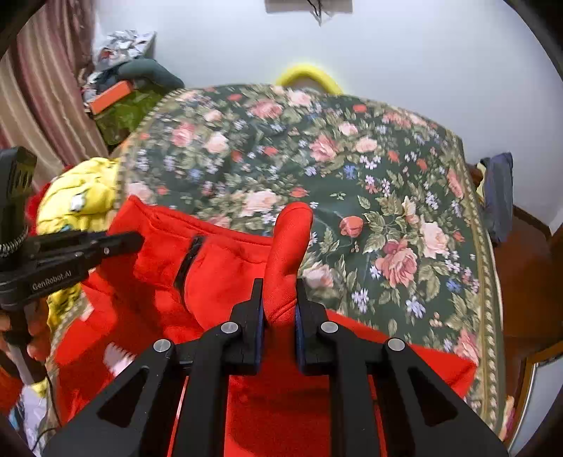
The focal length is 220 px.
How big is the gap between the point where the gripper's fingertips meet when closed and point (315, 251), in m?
0.110

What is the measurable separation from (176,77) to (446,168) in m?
1.520

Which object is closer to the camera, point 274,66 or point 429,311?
point 429,311

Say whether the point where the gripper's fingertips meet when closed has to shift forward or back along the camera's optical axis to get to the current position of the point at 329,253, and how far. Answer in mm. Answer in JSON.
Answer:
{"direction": "forward", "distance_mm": 98}

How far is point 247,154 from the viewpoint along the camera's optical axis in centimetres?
35.6

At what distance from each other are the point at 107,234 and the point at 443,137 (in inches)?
22.69

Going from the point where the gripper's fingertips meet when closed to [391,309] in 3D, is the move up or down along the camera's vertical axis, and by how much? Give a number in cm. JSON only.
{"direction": "down", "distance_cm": 5.0}

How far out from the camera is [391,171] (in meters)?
0.252

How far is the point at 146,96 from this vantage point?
1020 millimetres

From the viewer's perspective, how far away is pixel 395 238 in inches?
9.13

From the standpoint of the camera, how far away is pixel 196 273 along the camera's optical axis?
0.446ft

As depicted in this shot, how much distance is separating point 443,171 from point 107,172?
2.200ft

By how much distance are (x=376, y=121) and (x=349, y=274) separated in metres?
0.281

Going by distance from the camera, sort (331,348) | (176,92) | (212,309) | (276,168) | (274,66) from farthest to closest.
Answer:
(274,66) > (176,92) > (276,168) > (212,309) > (331,348)

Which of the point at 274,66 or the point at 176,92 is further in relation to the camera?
the point at 274,66

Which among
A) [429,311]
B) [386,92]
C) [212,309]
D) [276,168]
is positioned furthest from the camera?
[386,92]

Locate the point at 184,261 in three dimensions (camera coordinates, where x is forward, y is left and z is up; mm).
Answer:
(153, 69, -22)

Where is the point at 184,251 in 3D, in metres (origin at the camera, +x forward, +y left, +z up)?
(0.160, 0.072, -0.015)

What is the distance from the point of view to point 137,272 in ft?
0.556

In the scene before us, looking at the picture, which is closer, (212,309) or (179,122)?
(212,309)

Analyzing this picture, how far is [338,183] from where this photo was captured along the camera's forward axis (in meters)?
0.260

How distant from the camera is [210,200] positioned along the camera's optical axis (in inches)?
13.88

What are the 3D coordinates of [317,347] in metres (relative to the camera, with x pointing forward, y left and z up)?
(0.071, -0.015, -0.043)

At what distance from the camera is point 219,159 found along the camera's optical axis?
13.59 inches

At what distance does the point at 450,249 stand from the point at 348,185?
7.01 inches

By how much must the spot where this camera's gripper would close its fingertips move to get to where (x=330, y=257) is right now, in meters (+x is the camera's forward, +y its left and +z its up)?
(0.096, -0.057, 0.010)

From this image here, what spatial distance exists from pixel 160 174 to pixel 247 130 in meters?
0.179
